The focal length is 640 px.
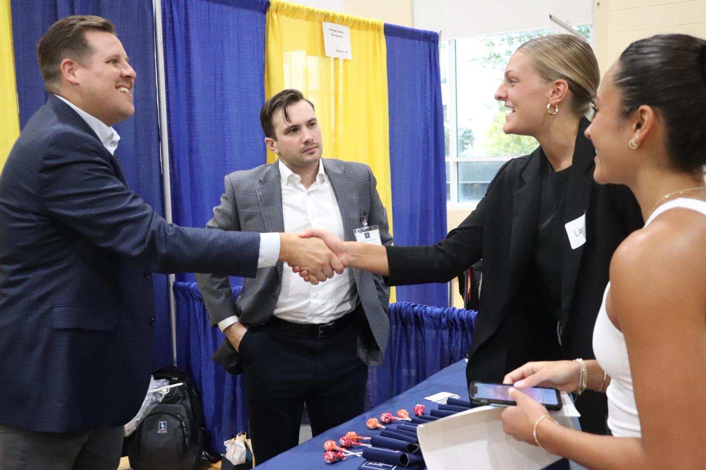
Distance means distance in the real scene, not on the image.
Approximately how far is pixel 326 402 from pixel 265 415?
0.81 ft

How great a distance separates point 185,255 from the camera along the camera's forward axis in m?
1.99

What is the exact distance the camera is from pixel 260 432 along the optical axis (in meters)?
2.50

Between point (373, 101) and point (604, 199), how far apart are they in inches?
122

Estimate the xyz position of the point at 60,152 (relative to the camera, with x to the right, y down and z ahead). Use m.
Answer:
(-0.81, -0.23, 1.79)

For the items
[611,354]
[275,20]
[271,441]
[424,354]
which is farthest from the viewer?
[275,20]

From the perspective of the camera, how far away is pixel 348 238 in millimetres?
2578

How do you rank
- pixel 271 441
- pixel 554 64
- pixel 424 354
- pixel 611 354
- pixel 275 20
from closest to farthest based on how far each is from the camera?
1. pixel 611 354
2. pixel 554 64
3. pixel 271 441
4. pixel 424 354
5. pixel 275 20

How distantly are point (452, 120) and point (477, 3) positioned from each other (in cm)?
171

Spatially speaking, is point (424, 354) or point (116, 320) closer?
point (116, 320)

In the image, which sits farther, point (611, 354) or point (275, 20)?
point (275, 20)

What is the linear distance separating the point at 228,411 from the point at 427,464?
240cm

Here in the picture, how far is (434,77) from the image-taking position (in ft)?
16.9

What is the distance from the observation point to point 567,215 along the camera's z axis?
68.9 inches

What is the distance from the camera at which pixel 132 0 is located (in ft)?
10.5

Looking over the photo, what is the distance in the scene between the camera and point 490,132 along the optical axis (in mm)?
8570

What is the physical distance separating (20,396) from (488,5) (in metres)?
6.86

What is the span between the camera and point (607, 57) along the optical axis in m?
6.60

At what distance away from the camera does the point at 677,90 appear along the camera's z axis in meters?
1.03

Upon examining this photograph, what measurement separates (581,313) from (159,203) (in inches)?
95.9

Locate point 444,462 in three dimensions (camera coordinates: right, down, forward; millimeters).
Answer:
(181, 450, 1270)

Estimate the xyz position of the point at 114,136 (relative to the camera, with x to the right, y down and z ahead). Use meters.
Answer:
(-0.77, -0.32, 2.09)

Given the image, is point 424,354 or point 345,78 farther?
point 345,78
